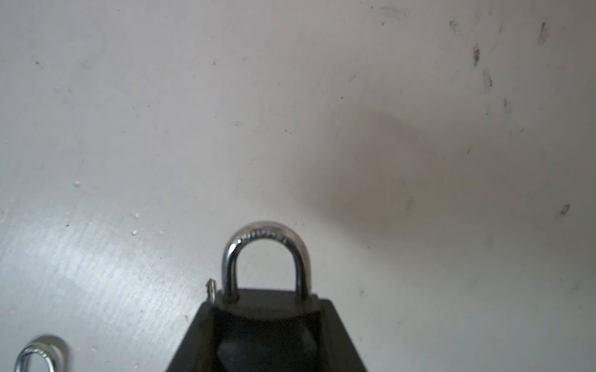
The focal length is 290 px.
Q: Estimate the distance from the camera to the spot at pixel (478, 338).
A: 0.180 m.
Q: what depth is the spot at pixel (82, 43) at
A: 0.140 m.
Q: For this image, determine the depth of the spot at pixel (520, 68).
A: 0.166 m.
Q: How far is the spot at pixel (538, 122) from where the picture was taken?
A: 0.170 m.
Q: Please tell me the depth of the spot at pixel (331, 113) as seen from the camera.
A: 0.158 m.
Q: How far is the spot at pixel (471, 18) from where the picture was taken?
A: 0.160 m.
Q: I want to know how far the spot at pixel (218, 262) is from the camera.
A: 0.161 m.
